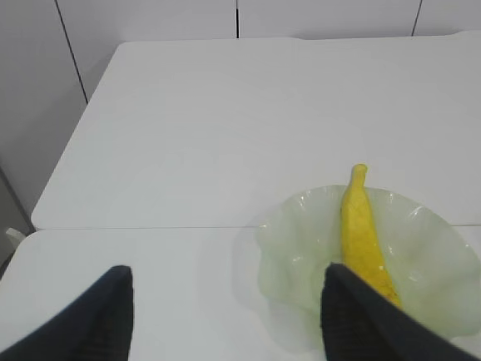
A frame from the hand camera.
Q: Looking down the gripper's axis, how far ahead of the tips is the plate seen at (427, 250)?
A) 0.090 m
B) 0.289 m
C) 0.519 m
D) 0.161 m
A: B) 0.289 m
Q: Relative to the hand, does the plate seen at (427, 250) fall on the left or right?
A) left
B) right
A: B) right
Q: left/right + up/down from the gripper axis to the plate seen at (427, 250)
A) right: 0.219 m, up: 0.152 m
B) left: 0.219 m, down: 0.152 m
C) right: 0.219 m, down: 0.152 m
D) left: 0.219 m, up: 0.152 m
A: C) right: 0.219 m, down: 0.152 m
